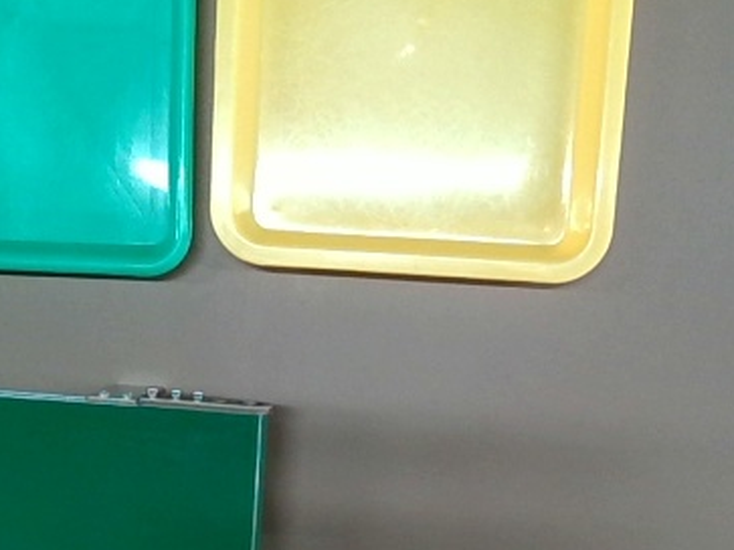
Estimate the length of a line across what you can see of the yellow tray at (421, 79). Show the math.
Physical size ≈ 26.4 cm
Edges: (217, 73), (623, 87)
Apparent size = √((623 − 217)² + (87 − 73)²) = 406 px
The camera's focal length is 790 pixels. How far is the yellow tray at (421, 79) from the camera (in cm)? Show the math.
Depth = focal length × physical size / apparent size = 790 × 26.4 / 406 = 51.4 cm
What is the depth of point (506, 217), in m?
0.536
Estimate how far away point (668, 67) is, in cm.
52.2
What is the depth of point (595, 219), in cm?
51.4
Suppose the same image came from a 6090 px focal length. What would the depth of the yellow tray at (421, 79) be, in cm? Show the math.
Depth = focal length × physical size / apparent size = 6090 × 26.4 / 406 = 396.0 cm
